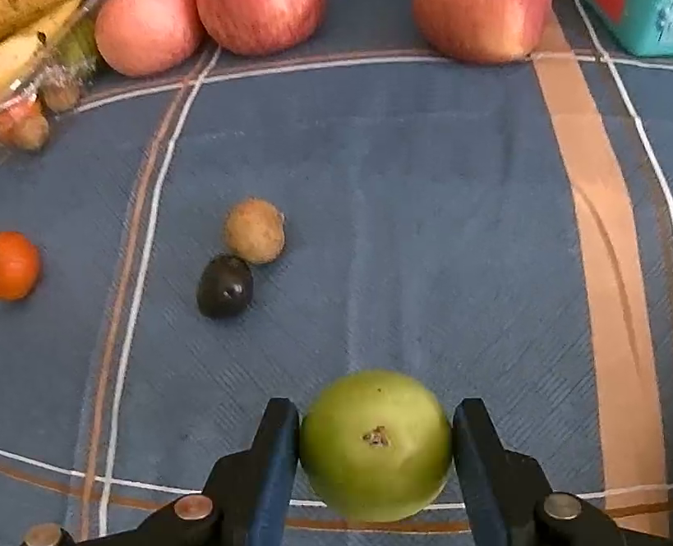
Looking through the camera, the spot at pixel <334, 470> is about 10 centimeters away.
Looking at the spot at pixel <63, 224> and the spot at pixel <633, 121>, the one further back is the spot at pixel <63, 224>.
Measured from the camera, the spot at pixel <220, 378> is 19 centimeters away.
